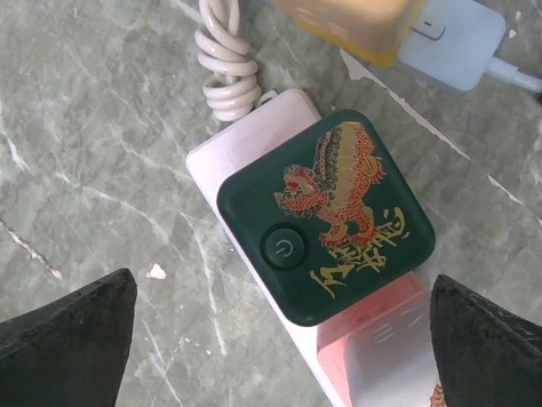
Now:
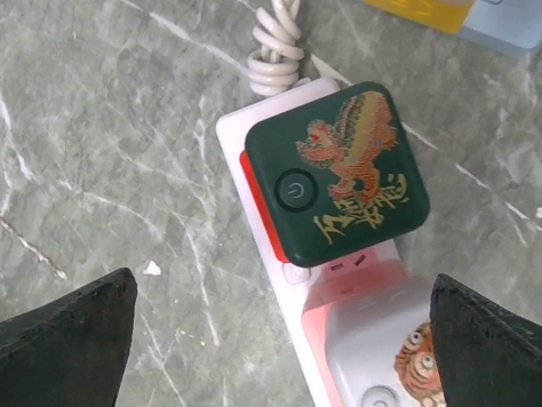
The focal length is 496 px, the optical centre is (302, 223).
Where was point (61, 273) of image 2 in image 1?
[55, 272]
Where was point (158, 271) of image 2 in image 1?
[162, 275]
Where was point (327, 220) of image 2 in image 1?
moved
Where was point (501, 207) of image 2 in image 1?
[532, 224]
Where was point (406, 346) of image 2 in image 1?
hidden
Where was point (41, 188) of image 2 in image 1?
[35, 179]
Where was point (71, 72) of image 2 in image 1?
[71, 53]
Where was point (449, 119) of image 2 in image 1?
[485, 128]
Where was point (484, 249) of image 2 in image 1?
[511, 267]
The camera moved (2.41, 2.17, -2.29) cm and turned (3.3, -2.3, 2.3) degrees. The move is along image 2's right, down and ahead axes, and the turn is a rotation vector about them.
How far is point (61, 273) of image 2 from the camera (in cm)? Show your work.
In image 1: (55, 272)
Lens distortion: small
Without the rotation = (55, 272) rotated by (-3.3, 2.3, -2.3) degrees = (80, 309)
Disparity in y = 309 - 273 = 36 px
Pixels from centre = 309 - 223 = 86 px
Depth = (focal length * move down - pixels from centre * move ahead) / disparity = (496 * 2.17 - 86 * (-2.29)) / 36 = (1076.32 - (-196.94)) / 36 = 1273.26 / 36 = 35.4 cm
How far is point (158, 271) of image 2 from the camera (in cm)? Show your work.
In image 1: (162, 275)
Lens distortion: small
Without the rotation = (162, 275) rotated by (-3.3, 2.3, -2.3) degrees = (185, 309)
Disparity in y = 309 - 271 = 38 px
Pixels from centre = 309 - 223 = 86 px
Depth = (focal length * move down - pixels from centre * move ahead) / disparity = (496 * 2.17 - 86 * (-2.29)) / 38 = (1076.32 - (-196.94)) / 38 = 1273.26 / 38 = 33.5 cm
